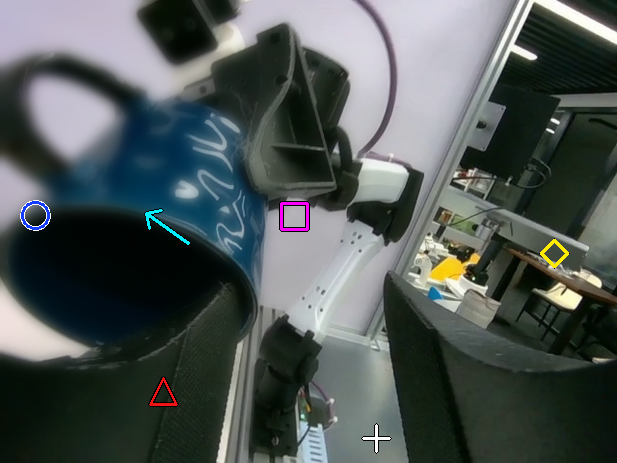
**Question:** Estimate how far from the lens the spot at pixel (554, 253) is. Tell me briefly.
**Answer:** Estimated at 0.903 m.

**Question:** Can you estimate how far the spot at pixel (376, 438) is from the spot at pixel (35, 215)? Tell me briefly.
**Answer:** About 0.652 m apart.

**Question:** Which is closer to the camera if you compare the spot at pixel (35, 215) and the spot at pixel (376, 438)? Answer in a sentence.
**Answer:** That would be the spot at pixel (35, 215).

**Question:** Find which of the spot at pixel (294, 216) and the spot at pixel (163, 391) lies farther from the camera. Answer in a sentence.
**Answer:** That's the spot at pixel (294, 216).

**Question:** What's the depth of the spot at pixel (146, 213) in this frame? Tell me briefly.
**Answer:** 0.111 m.

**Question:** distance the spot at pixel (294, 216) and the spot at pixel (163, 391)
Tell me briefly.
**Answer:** Estimated: 0.772 m.

